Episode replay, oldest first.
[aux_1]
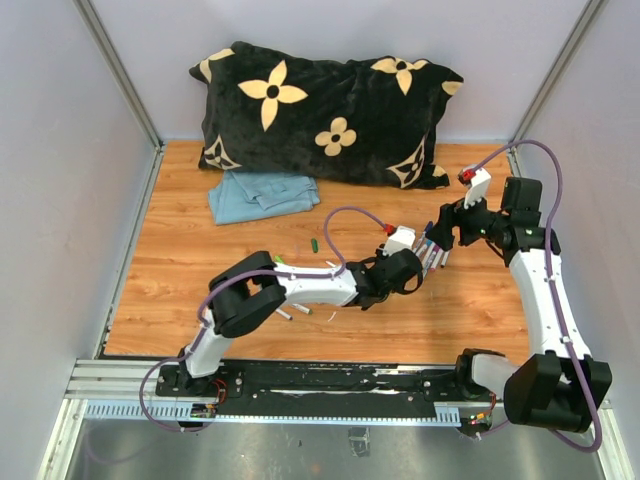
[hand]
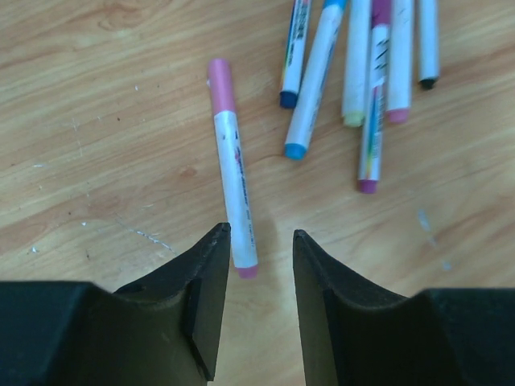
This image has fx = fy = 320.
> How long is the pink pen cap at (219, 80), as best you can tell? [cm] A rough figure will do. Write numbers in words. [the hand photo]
three centimetres
